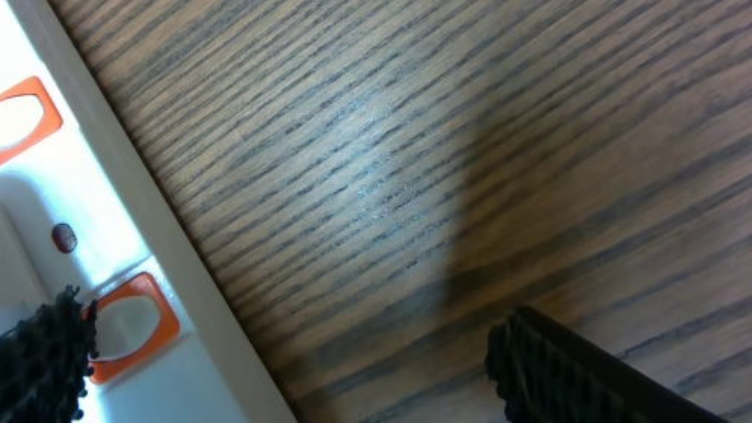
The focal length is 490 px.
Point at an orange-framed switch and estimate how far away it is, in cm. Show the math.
Pixel: (129, 322)
Edges: (103, 296), (143, 362)
Span in pixels = √((143 − 103)² + (362 − 296)²) = 77 px
Physical span ≈ 1.7 cm
Distance from the camera = focal length × physical span / span in pixels = 490 × 1.7 / 77 = 10.8 cm
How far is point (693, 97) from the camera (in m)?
0.101
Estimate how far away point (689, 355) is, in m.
0.100
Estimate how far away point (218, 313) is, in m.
0.117
